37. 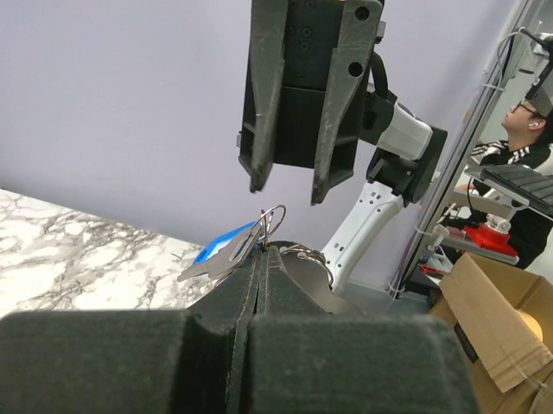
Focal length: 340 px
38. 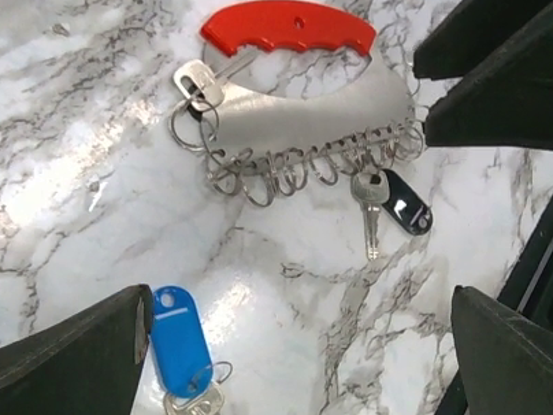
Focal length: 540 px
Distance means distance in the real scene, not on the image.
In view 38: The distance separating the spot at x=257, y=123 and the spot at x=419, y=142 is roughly 11.9 cm.
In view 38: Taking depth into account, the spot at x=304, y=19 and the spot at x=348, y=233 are 12.4 cm apart.
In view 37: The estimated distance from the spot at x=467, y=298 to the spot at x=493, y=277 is 14.3 cm.
